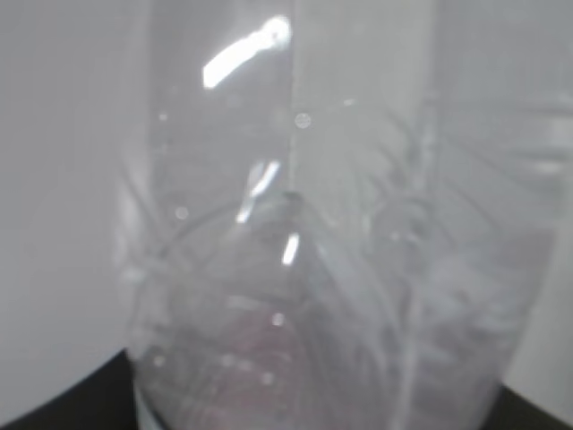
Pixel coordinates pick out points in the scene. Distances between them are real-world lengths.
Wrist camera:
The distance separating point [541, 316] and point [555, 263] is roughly 3.5 cm.
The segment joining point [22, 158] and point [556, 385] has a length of 35.7 cm.
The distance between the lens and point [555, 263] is 25.4 cm.
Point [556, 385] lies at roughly 25.6 cm from the camera.
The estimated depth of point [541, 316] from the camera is 26.6 cm.
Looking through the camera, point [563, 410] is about 25.1 cm away.
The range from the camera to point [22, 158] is 29.1 cm.
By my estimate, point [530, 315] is 27.4 cm from the camera.
